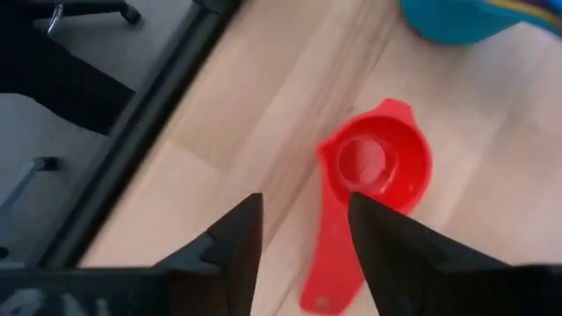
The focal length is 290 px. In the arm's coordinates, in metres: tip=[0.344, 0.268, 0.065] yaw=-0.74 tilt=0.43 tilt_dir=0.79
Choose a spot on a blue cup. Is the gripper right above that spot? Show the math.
Blue cup: pixel (450, 21)
Spot straight below the gripper: (294, 195)
Offset right in the image ~ 0.090 m
Offset up in the image ~ 0.104 m
Image right, in the arm's axes = (cos(yaw), sin(yaw)) = (cos(-0.74), sin(-0.74)) = (0.738, -0.674)
Image up, in the arm's axes = (-sin(yaw), cos(yaw)) = (0.674, 0.738)
Move = offset right * image right + offset up * image up = 0.090 * (0.738, -0.674) + 0.104 * (0.674, 0.738) = (0.137, 0.016) m
New position = tip + move = (0.344, 0.268) + (0.137, 0.016) = (0.481, 0.284) m
Distance to move = sqrt(0.137**2 + 0.016**2) = 0.138 m
Lined up (within 0.02 m)? 0.138 >= 0.02, so no
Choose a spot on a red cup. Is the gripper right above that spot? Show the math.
Red cup: pixel (375, 154)
Spot straight below the gripper: (294, 195)
Offset right in the image ~ 0.047 m
Offset up in the image ~ 0.025 m
Image right, in the arm's axes = (cos(yaw), sin(yaw)) = (cos(-0.74), sin(-0.74)) = (0.738, -0.674)
Image up, in the arm's axes = (-sin(yaw), cos(yaw)) = (0.674, 0.738)
Move = offset right * image right + offset up * image up = 0.047 * (0.738, -0.674) + 0.025 * (0.674, 0.738) = (0.052, -0.013) m
New position = tip + move = (0.344, 0.268) + (0.052, -0.013) = (0.396, 0.255) m
Distance to move = sqrt(0.052**2 + (-0.013)**2) = 0.054 m
Lined up (within 0.02 m)? 0.054 >= 0.02, so no
